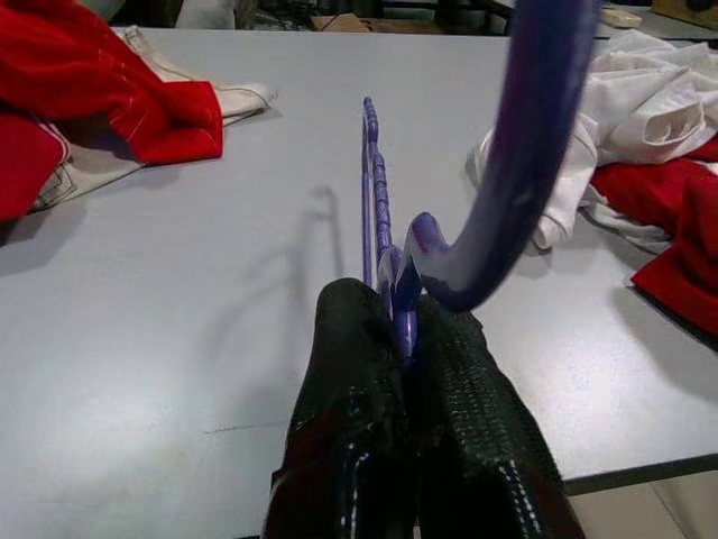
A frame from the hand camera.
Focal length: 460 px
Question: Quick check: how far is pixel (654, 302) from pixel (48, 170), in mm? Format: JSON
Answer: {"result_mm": 362}

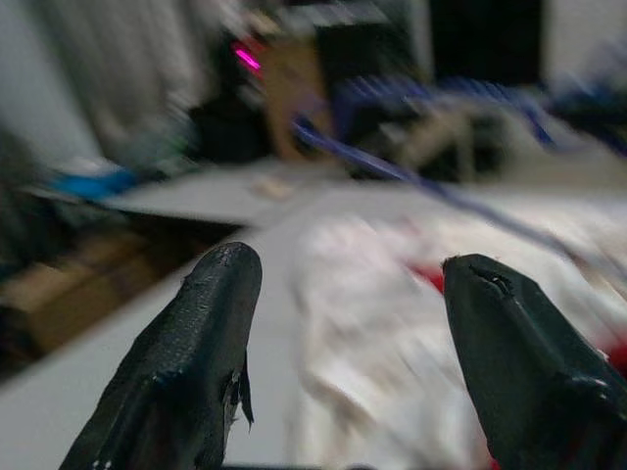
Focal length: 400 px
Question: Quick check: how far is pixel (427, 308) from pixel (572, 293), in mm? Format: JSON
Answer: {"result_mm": 164}

